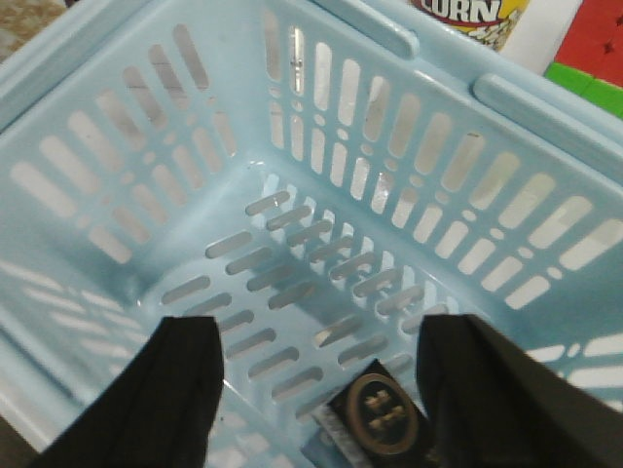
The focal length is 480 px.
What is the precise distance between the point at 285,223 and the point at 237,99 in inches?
4.07

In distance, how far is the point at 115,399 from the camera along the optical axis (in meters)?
0.082

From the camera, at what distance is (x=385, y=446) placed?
0.995ft

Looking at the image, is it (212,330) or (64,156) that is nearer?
(212,330)

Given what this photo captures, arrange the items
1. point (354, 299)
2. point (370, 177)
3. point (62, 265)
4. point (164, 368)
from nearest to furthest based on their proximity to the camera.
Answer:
point (164, 368) → point (62, 265) → point (370, 177) → point (354, 299)

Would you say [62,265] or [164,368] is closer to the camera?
[164,368]

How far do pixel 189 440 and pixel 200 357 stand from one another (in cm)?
1.6

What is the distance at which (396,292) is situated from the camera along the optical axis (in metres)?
0.359

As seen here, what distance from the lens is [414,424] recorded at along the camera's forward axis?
311mm

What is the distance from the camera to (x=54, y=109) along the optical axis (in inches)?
9.00

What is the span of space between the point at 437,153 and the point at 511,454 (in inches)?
8.42

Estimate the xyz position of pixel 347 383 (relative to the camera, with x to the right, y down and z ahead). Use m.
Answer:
(0.026, 0.111, 0.331)

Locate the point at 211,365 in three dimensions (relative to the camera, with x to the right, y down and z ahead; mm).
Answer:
(-21, 30, 102)

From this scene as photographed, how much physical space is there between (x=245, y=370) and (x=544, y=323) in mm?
198

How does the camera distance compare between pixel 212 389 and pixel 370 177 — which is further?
pixel 370 177

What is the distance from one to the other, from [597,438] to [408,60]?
201 millimetres

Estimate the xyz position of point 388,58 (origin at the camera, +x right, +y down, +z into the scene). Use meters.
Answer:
(0.040, -0.081, 0.239)

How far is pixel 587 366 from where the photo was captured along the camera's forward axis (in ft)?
0.794

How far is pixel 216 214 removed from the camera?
0.382m

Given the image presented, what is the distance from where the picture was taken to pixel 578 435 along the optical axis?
68mm

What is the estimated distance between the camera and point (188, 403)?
0.273 ft

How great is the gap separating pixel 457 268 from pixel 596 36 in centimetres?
18.7

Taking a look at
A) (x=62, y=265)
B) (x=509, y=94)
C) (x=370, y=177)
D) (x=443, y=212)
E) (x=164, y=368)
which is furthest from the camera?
(x=370, y=177)
